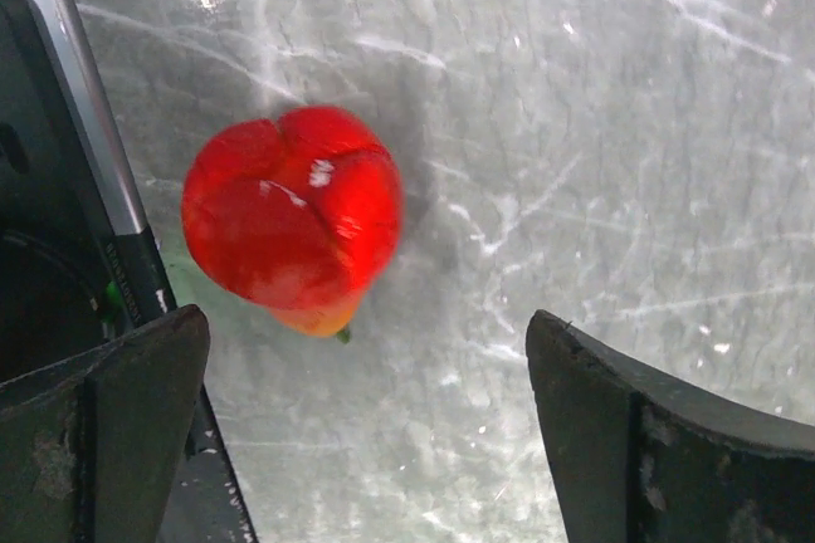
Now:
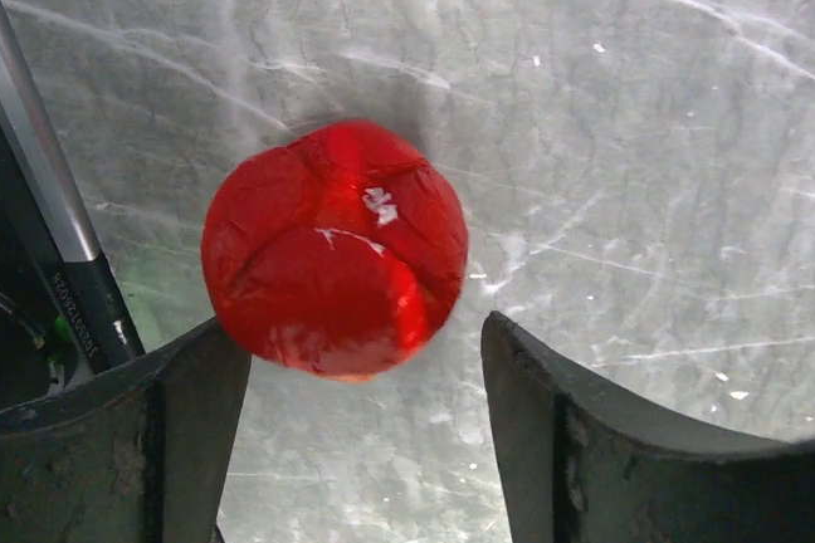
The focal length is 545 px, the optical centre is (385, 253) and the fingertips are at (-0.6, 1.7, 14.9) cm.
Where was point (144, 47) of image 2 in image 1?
[191, 40]
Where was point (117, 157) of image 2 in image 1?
[165, 137]
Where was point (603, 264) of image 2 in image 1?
[586, 222]
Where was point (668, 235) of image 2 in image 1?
[642, 193]
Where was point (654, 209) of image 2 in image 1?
[627, 169]
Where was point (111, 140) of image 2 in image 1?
[160, 122]
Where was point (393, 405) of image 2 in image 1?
[406, 367]
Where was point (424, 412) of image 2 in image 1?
[435, 374]
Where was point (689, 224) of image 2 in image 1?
[660, 182]
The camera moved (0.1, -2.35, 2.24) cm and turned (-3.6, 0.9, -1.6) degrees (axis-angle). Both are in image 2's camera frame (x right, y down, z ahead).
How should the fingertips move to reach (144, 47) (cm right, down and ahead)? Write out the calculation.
Same point in image 1: (191, 40)
Lens distortion: small
With the camera's turn undone = (191, 40) rotated by (3.6, -0.9, 1.6) degrees = (183, -8)
Disparity in y = -8 - 47 = -55 px
Pixels from centre = -8 - 253 = -261 px
Depth = (focal length * move down - pixels from centre * move ahead) / disparity = (545 * (-2.35) - (-261) * 2.24) / (-55) = (-1280.75 - (-584.64)) / (-55) = -696.11 / (-55) = 12.7 cm
Right of the camera = (x - centre x) * depth / focal length = (144 - 385) * 12.7 / 545 = -5.6 cm
Down from the camera = (y - centre y) * depth / focal length = (47 - 253) * 12.7 / 545 = -4.8 cm
Offset = (right, down, depth) - fingertips = (-5.6, -4.8, 12.7) - (-0.6, 1.7, 14.9) = (-5.0, -6.5, -2.2) cm
If I closed now, would that point be between the fingertips? no
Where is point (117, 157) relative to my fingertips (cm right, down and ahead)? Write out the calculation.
Same point in image 1: (165, 137)
Lens distortion: small
With the camera's turn undone = (165, 137) rotated by (3.6, -0.9, 1.6) degrees = (155, 93)
Disparity in y = 93 - 157 = -64 px
Pixels from centre = 93 - 253 = -160 px
Depth = (focal length * move down - pixels from centre * move ahead) / disparity = (545 * (-2.35) - (-160) * 2.24) / (-64) = (-1280.75 - (-358.4)) / (-64) = -922.35 / (-64) = 14.4 cm
Right of the camera = (x - centre x) * depth / focal length = (117 - 385) * 14.4 / 545 = -7.1 cm
Down from the camera = (y - centre y) * depth / focal length = (157 - 253) * 14.4 / 545 = -2.5 cm
Offset = (right, down, depth) - fingertips = (-7.1, -2.5, 14.4) - (-0.6, 1.7, 14.9) = (-6.5, -4.2, -0.5) cm
If I closed now, would that point be between the fingertips? no
